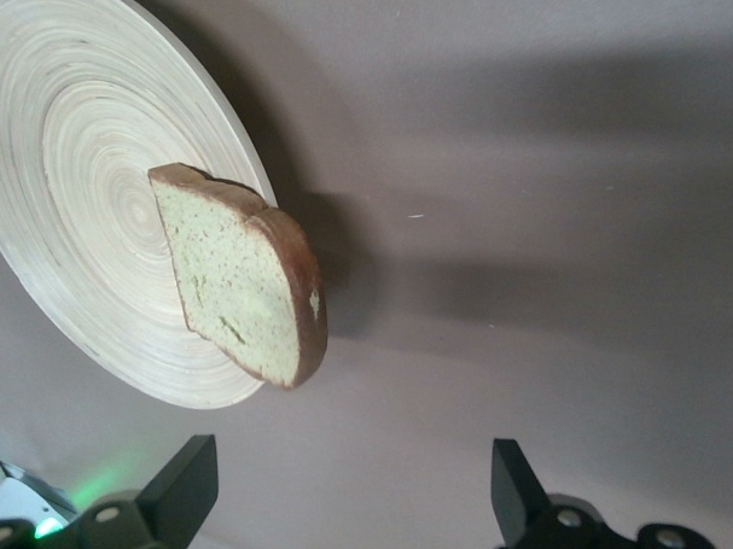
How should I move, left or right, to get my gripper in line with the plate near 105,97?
Left.

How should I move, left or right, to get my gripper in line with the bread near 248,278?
Left.

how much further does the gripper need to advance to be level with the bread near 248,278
~8.7 cm.

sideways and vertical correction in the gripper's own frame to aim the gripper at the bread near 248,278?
6.2 cm left / 5.1 cm up.

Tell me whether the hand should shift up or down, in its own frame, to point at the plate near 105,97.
Up.

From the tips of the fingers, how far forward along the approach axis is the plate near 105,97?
~15.2 cm.

